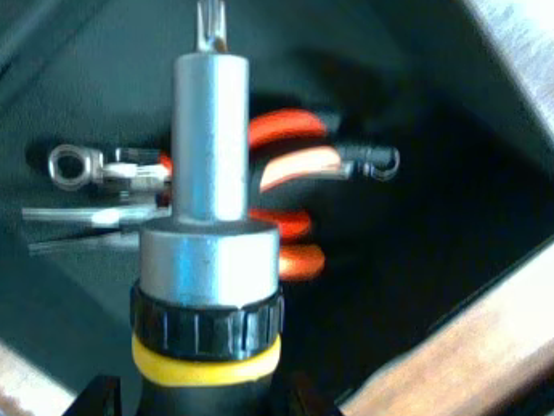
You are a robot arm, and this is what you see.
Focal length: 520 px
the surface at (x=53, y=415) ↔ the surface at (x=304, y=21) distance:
251 millimeters
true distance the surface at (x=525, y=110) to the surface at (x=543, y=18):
109 millimeters
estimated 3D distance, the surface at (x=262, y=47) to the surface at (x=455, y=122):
103 millimeters
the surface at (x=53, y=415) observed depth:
284 millimeters
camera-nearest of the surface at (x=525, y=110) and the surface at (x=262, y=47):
The surface at (x=525, y=110)
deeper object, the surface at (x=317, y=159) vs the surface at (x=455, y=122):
The surface at (x=455, y=122)
